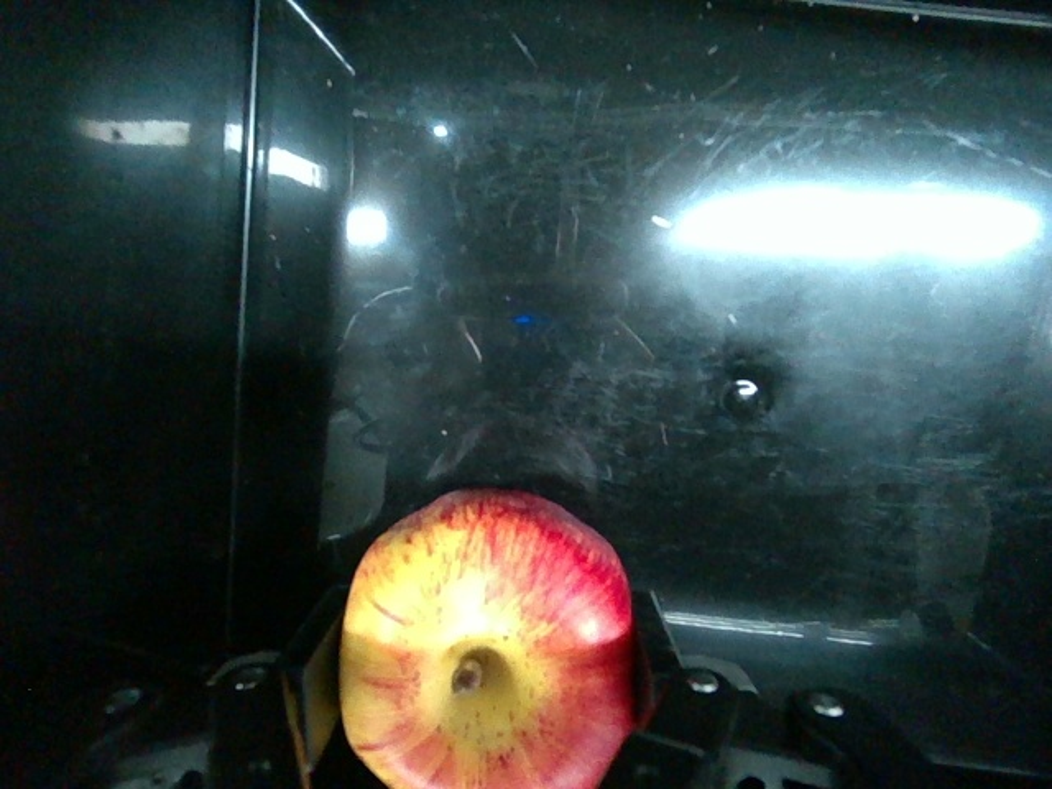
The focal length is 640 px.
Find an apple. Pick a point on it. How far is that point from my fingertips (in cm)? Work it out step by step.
Where the fingertips would meet: pixel (491, 642), depth ≈ 16.4 cm
Apple: pixel (487, 648), depth ≈ 12.9 cm
Ahead = object depth - fingertip depth = 12.9 - 16.4 = -3.5 cm
Right of the fingertips ≈ 0.1 cm
Down from the fingertips ≈ -1.2 cm
Distance = √(ahead² + right² + down²) = √((-3.5)² + 0.1² + (-1.2)²) = 3.7 cm
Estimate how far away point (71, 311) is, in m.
0.182
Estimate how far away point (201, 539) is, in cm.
19.8
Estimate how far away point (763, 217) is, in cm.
17.8
